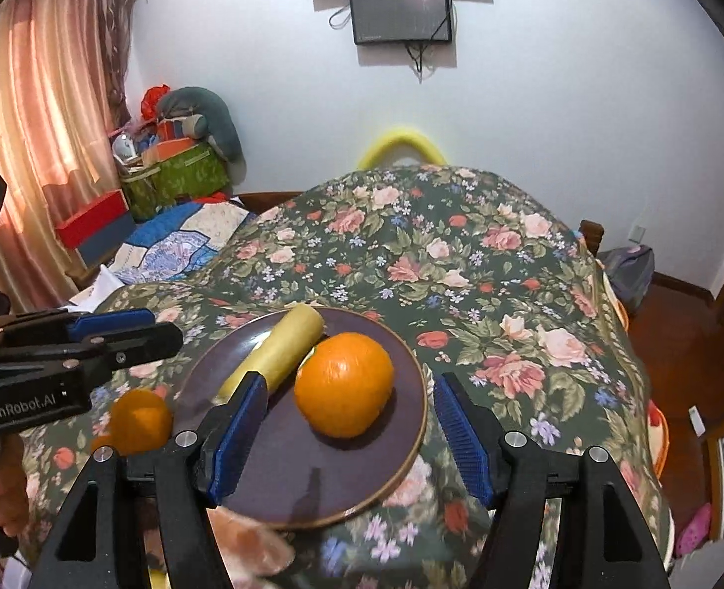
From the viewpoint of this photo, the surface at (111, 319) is 0.13 metres away.
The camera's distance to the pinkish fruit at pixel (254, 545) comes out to 0.11 metres.
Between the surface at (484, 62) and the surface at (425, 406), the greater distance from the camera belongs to the surface at (484, 62).
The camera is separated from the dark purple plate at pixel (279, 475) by 0.18 metres.
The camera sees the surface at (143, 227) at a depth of 0.81 metres.
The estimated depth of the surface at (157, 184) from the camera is 1.22 metres.
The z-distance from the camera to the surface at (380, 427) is 0.19 metres.
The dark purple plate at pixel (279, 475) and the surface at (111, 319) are 0.15 metres apart.
